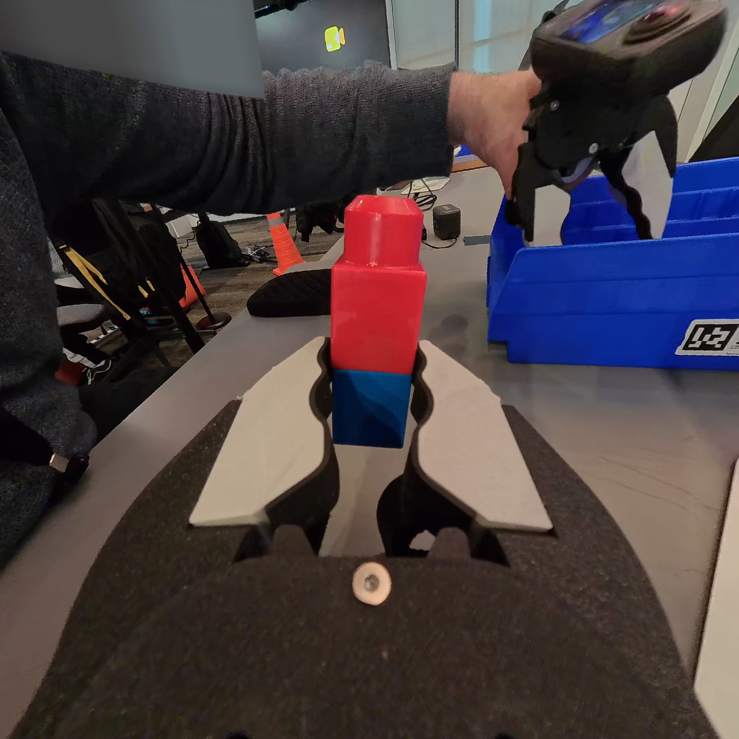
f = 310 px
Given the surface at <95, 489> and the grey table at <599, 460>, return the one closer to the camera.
grey table at <599, 460>
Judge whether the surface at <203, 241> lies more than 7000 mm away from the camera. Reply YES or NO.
NO
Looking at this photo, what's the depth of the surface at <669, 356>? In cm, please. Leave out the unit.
23
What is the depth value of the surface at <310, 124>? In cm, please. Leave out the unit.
32
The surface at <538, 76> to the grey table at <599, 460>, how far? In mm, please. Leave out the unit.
265
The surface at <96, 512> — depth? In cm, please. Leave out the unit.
22
